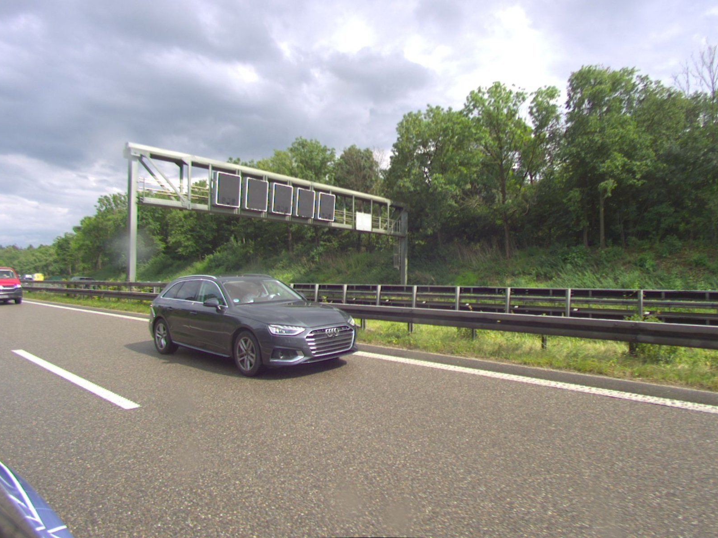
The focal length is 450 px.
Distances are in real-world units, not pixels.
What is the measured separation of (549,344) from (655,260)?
89.9 feet

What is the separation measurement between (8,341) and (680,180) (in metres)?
36.4

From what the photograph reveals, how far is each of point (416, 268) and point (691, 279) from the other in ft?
72.4

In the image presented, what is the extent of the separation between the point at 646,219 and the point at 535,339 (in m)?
30.5

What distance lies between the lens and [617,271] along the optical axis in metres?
30.0

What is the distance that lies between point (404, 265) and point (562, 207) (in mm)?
13729

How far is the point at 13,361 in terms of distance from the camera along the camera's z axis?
802 centimetres

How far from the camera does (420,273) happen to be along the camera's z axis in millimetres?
39220

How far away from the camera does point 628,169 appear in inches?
1206

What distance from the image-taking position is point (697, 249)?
96.4 ft

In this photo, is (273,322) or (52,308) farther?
(52,308)

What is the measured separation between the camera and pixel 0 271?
25.4m

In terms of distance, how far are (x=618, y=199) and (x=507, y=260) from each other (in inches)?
383

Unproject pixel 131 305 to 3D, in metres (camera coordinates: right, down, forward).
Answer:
(-9.33, 1.48, 18.74)

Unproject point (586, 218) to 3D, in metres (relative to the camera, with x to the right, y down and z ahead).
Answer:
(18.17, -3.94, 35.10)

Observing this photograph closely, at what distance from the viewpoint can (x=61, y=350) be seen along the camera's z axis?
29.6 ft

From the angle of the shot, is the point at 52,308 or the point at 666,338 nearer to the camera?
the point at 666,338

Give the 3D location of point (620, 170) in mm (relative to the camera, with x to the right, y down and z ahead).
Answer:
(17811, -6562, 29834)

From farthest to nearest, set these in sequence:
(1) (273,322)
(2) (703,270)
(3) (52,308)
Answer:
1. (2) (703,270)
2. (3) (52,308)
3. (1) (273,322)

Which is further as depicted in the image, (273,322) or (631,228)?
(631,228)

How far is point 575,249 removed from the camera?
109ft

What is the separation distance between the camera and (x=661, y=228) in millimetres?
31680

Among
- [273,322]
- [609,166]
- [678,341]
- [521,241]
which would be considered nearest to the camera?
[678,341]
